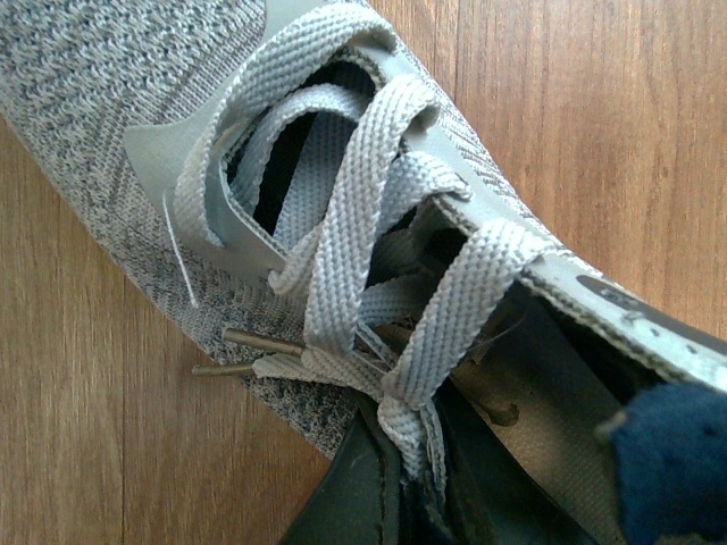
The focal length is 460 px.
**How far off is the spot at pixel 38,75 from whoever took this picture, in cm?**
9.0

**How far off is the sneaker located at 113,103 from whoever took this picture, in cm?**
9.0

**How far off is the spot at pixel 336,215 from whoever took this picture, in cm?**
6.2

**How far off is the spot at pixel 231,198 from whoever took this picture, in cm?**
7.3

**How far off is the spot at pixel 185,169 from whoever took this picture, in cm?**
7.3

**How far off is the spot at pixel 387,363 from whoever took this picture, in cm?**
7.1

